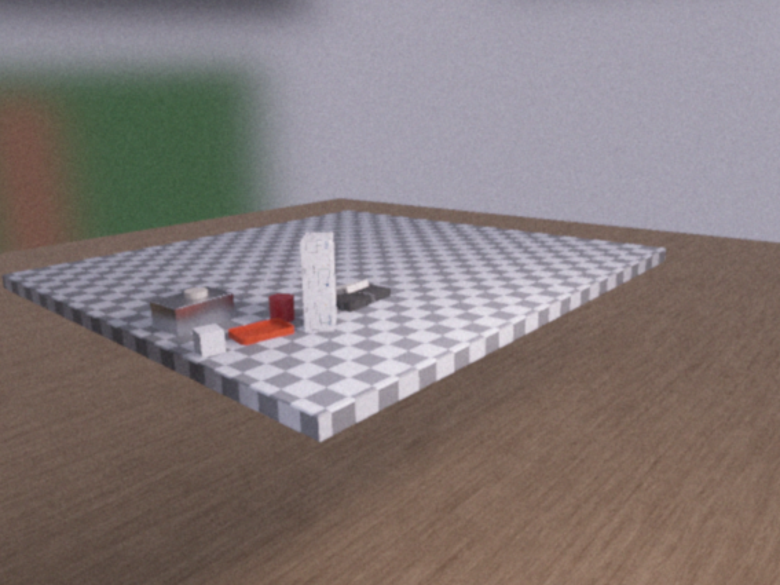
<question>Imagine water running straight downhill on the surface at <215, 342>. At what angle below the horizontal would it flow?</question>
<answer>90 deg</answer>
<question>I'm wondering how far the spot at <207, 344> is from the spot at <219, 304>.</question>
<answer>14 cm</answer>
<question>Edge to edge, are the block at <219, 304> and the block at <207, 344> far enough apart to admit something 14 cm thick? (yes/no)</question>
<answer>no</answer>
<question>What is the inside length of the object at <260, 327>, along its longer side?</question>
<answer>8 cm</answer>
